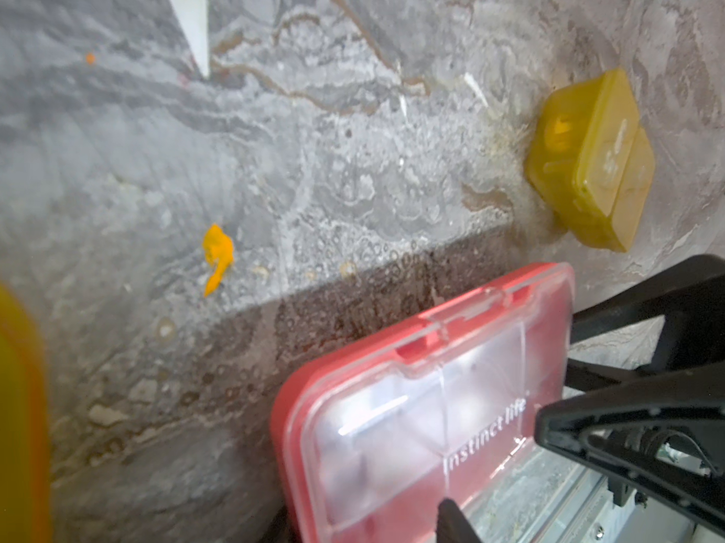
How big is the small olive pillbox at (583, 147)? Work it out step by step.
Actual span ≈ 6.3 cm
Edges: (564, 87), (617, 251)
Span in pixels = √((617 - 564)² + (251 - 87)²) = 172 px
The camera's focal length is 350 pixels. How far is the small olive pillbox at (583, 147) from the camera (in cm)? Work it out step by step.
Distance = focal length · actual span / span in pixels = 350 · 6.3 / 172 = 12.8 cm
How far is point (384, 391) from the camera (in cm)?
8.4
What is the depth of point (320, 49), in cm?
7.9
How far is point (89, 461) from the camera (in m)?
0.066
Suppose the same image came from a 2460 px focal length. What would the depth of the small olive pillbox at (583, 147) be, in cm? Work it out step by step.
Distance = focal length · actual span / span in pixels = 2460 · 6.3 / 172 = 90.1 cm
